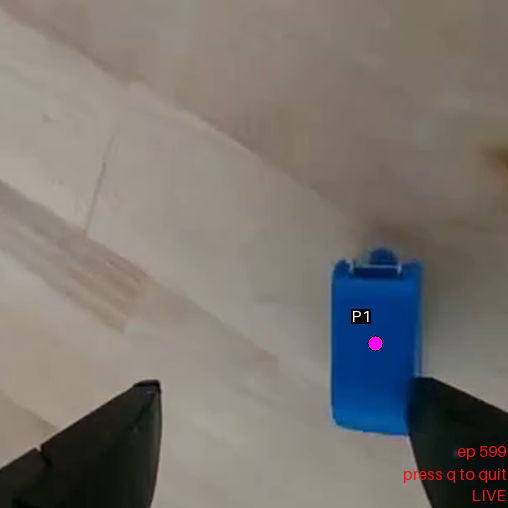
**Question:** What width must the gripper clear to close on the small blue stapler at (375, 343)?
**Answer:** ~1.8 centimetres

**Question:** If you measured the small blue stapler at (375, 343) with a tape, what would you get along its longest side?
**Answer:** ~3.9 centimetres

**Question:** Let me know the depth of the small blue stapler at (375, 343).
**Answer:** ~11.1 centimetres

